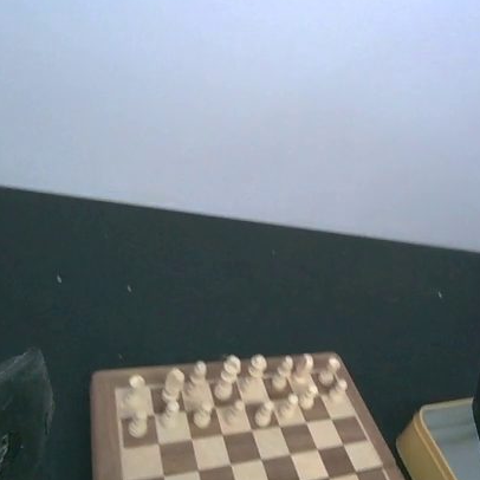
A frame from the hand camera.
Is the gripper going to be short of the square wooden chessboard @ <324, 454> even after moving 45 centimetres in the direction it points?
No

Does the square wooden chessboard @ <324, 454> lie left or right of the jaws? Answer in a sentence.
In the photo, the square wooden chessboard @ <324, 454> is found to the right of the gripper.

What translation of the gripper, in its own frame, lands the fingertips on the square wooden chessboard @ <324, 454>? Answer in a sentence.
The TCP reaches the square wooden chessboard @ <324, 454> after a tool-frame translation of 5.8 centimetres to the right, 33.0 centimetres down and 24.1 centimetres forward.

